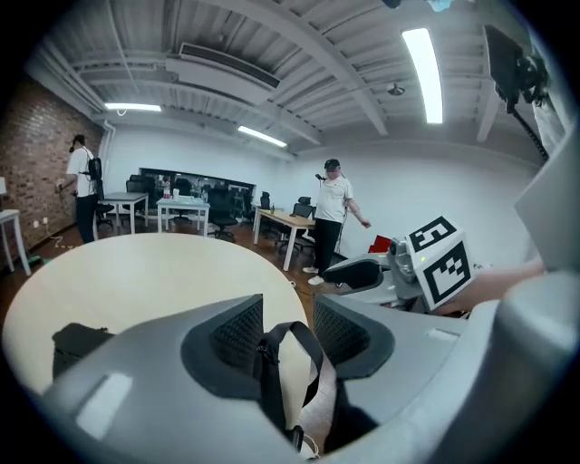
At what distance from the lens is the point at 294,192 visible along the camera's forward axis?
4.161 meters

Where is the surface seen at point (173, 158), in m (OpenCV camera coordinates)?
(-3.139, -1.890, 2.799)

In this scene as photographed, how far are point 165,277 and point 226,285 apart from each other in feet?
0.698

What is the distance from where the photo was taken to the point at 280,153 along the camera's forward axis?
3.952m

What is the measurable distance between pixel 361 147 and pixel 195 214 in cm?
468.9

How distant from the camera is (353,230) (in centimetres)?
271.9

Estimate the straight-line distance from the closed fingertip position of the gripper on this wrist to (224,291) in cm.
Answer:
37.2

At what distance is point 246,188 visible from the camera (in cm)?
439.4

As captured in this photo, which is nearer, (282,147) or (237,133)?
(237,133)

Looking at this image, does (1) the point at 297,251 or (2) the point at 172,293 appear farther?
(1) the point at 297,251

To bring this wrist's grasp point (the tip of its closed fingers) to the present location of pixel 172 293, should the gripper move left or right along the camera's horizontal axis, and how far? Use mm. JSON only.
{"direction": "left", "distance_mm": 347}

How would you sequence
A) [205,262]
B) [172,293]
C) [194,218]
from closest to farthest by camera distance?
[172,293], [205,262], [194,218]

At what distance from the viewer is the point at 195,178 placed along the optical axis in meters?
3.378

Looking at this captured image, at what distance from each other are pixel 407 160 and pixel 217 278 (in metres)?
3.055

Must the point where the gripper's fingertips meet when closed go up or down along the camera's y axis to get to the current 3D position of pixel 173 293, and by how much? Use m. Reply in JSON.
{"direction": "down", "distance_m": 0.137}

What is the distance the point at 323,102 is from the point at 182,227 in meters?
3.976

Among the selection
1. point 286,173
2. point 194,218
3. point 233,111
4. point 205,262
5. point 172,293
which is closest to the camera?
point 172,293

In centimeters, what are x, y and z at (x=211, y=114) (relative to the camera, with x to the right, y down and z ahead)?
(-206.8, -301.3, 271.3)

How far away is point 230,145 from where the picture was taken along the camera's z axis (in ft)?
11.733

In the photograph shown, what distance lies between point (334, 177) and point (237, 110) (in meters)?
2.959

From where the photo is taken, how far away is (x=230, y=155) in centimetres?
369.7

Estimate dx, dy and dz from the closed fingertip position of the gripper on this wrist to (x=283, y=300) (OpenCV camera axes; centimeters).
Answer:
(-2.7, 17.2, 28.3)

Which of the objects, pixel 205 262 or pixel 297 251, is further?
pixel 297 251

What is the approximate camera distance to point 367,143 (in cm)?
233.5

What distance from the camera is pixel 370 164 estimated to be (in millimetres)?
2384

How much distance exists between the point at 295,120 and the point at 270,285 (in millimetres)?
3386

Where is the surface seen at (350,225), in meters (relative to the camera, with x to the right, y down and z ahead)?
(1.305, -0.055, 2.791)
